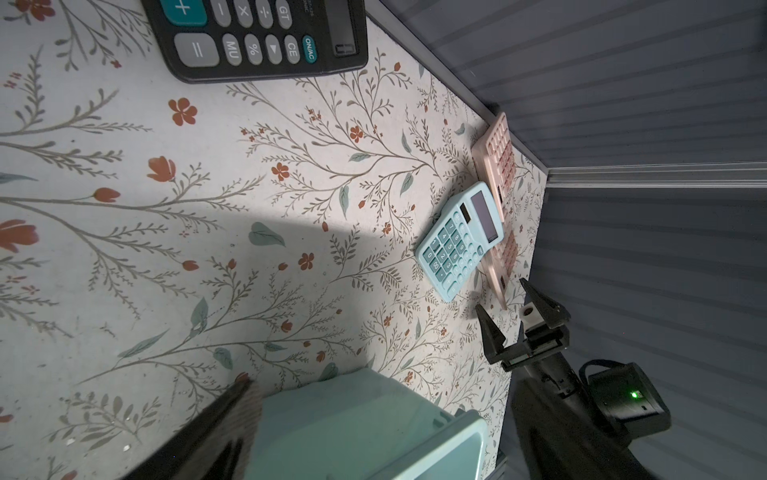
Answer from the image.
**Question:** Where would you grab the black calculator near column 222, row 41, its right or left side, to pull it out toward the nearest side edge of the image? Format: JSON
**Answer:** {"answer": "left"}

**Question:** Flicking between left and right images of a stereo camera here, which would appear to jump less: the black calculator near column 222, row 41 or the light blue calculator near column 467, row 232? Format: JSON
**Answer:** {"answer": "the light blue calculator"}

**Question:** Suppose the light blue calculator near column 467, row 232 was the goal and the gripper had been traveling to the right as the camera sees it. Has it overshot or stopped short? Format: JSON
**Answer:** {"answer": "stopped short"}

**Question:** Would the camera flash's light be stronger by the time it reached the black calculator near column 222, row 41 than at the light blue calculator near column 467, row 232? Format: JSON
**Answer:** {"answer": "yes"}

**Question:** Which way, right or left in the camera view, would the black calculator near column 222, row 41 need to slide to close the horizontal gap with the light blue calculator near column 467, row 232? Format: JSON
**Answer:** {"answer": "right"}

